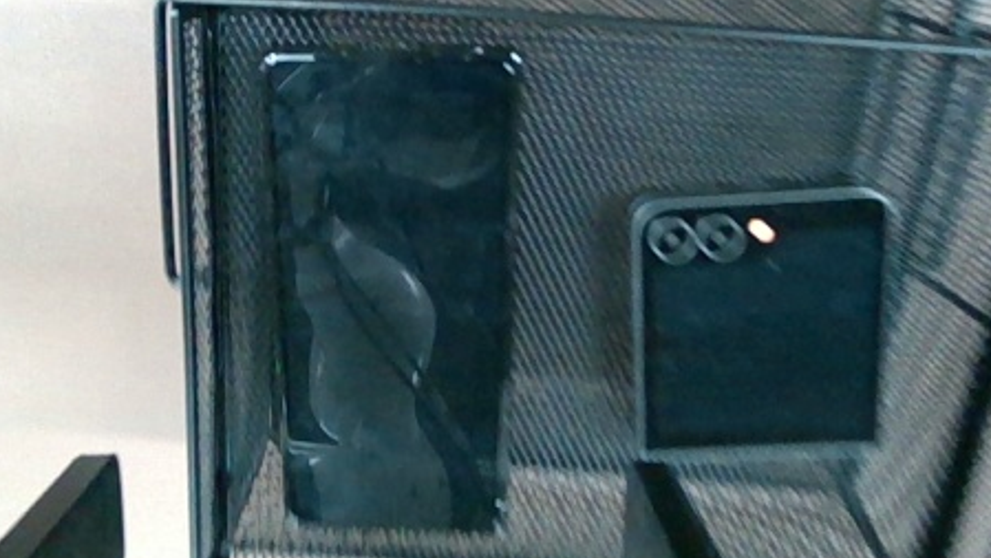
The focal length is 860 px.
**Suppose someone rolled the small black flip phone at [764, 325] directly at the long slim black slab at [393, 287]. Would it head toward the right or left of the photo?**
left

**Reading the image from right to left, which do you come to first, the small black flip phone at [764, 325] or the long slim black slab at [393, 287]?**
the small black flip phone

